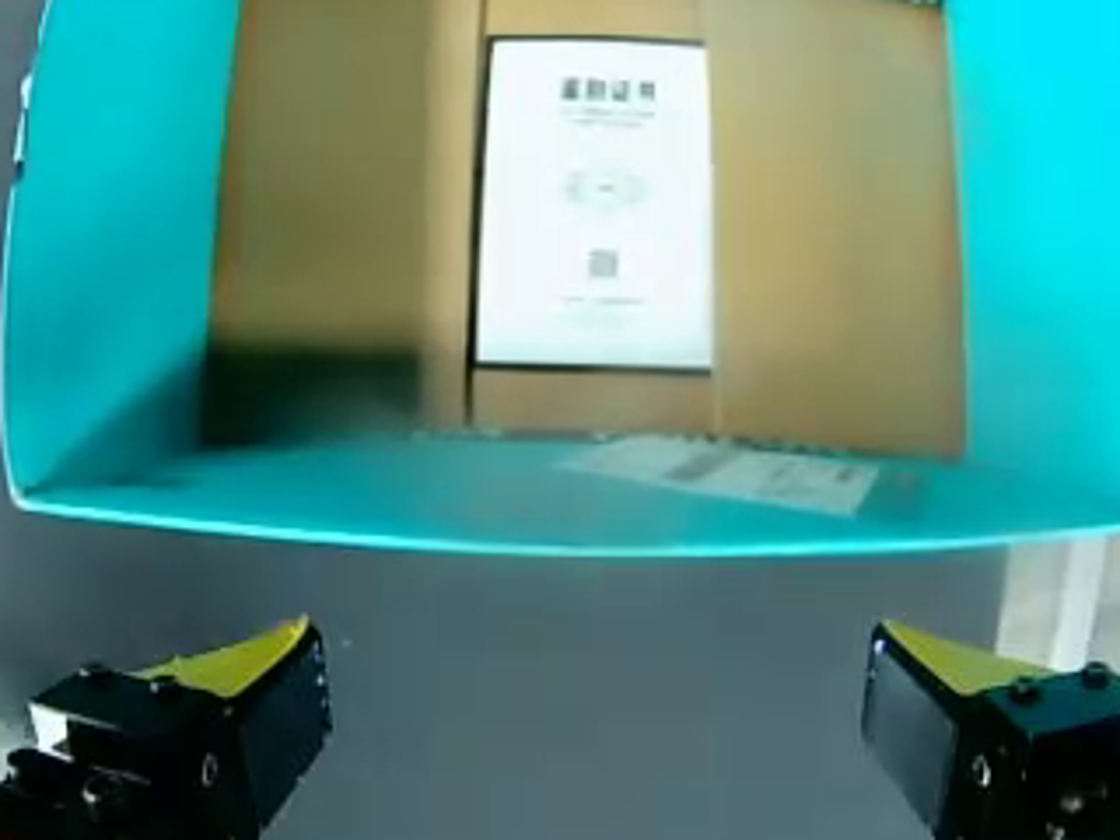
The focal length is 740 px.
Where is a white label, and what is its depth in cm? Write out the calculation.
Position in the image: (593, 274)
Edge pixels: (481, 204), (712, 204)
Span in pixels = 712 - 481 = 231 px
Real span ~ 11.1 cm
Depth = focal length * real span / span in pixels = 740 * 11.1 / 231 = 35.6 cm
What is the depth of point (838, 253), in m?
0.346
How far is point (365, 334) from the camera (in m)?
0.343
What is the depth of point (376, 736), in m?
0.349
